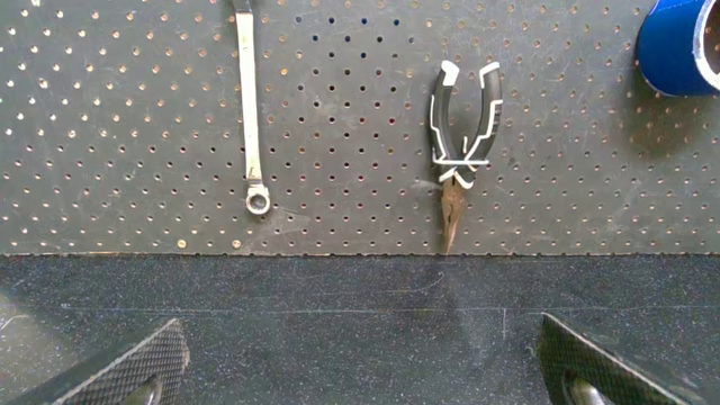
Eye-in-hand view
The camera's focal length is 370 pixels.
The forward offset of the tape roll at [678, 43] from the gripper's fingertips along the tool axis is 9.2 in.
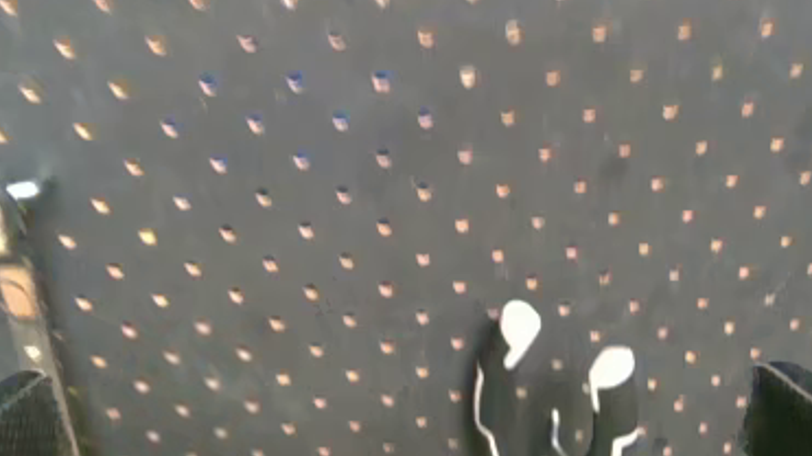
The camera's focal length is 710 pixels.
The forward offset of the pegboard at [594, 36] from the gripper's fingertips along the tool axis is 5.3 in.
